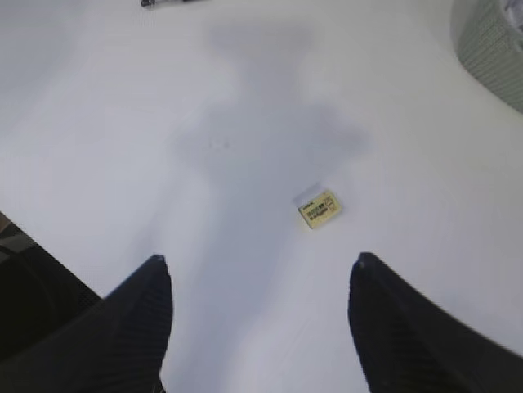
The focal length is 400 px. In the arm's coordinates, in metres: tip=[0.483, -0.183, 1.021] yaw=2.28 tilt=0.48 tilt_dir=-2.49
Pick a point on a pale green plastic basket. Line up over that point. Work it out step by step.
Pale green plastic basket: pixel (491, 42)
Where the gripper would land: (246, 221)
Gap right in the picture ≈ 0.202 m
Gap up in the picture ≈ 0.147 m
Picture right, in the arm's axes = (cos(yaw), sin(yaw)) = (cos(2.28), sin(2.28)) = (-0.651, 0.759)
Picture up, in the arm's axes = (-sin(yaw), cos(yaw)) = (-0.759, -0.651)
Move = gap right · picture right + gap up · picture up = 0.202 · (-0.651, 0.759) + 0.147 · (-0.759, -0.651) = (-0.243, 0.058) m
New position = tip + move = (0.483, -0.183) + (-0.243, 0.058) = (0.240, -0.125) m
Distance to move = √((-0.243)² + 0.058²) = 0.250 m
Already lined up (within 0.02 m)? 0.250 ≥ 0.02, so no
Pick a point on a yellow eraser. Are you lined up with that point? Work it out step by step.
Yellow eraser: pixel (324, 206)
Where the gripper would land: (246, 221)
Gap right in the picture ≈ 0.068 m
Gap up in the picture ≈ 0.013 m
Picture right, in the arm's axes = (cos(yaw), sin(yaw)) = (cos(2.28), sin(2.28)) = (-0.651, 0.759)
Picture up, in the arm's axes = (-sin(yaw), cos(yaw)) = (-0.759, -0.651)
Move = gap right · picture right + gap up · picture up = 0.068 · (-0.651, 0.759) + 0.013 · (-0.759, -0.651) = (-0.054, 0.043) m
New position = tip + move = (0.483, -0.183) + (-0.054, 0.043) = (0.429, -0.140) m
Distance to move = √((-0.054)² + 0.043²) = 0.069 m
Lined up (within 0.02 m)? 0.069 ≥ 0.02, so no
